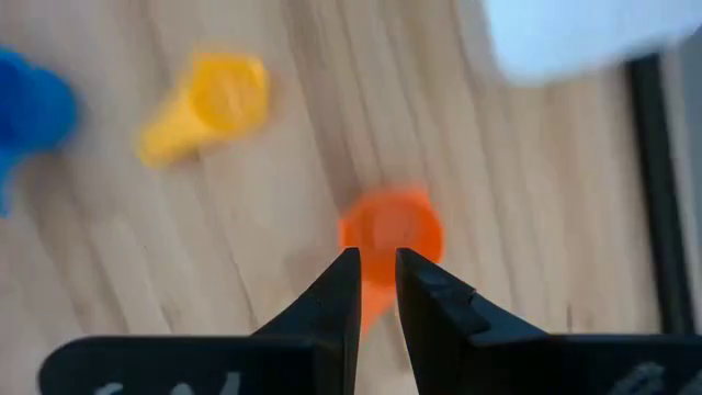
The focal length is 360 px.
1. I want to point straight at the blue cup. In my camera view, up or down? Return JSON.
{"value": "up"}
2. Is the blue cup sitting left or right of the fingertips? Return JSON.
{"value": "left"}
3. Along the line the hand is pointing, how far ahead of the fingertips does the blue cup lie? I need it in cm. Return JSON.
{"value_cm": 21.5}
